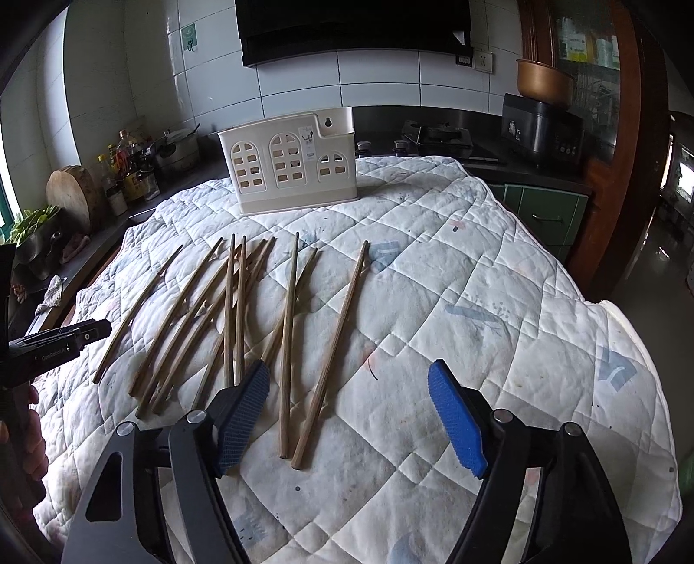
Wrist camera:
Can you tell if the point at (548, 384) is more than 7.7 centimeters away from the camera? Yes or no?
Yes.
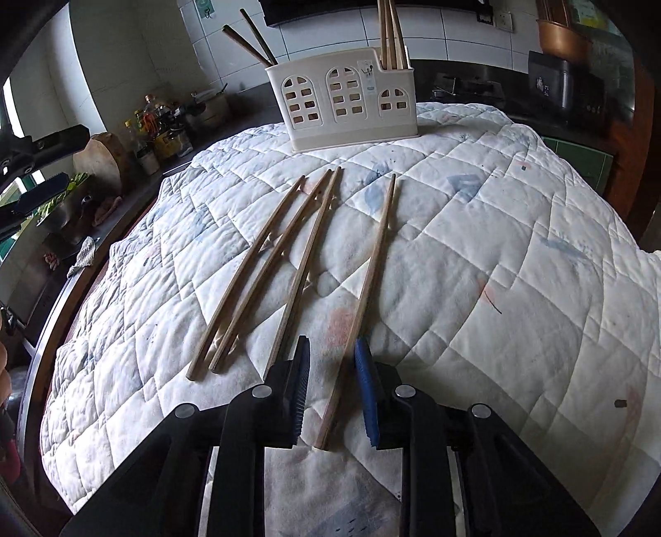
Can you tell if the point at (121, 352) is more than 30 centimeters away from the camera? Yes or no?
No.
